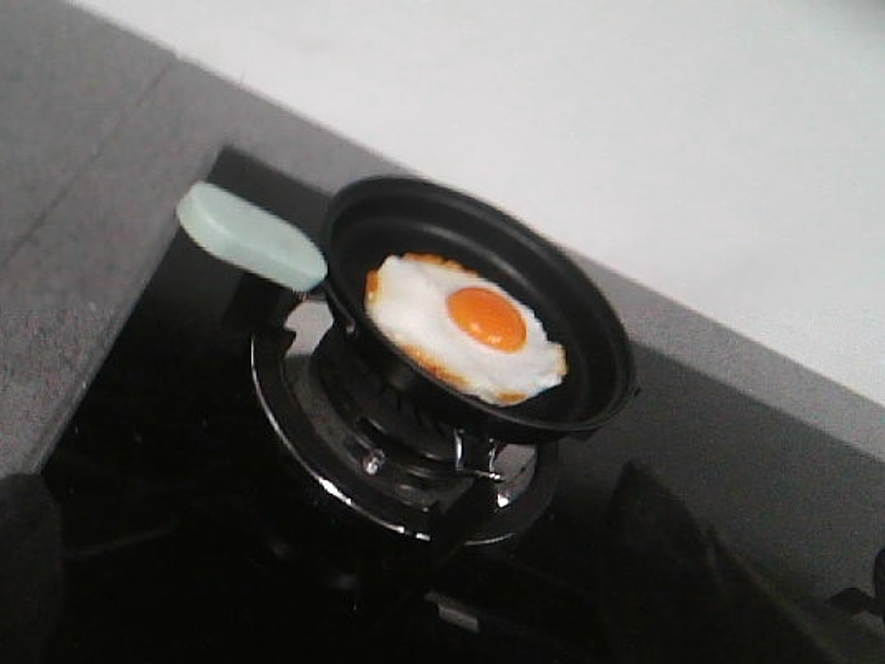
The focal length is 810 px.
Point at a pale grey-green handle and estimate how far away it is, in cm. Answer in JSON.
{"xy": [235, 230], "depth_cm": 28.0}
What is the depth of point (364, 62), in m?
0.596
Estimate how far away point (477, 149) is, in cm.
62.9
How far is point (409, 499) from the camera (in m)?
0.375
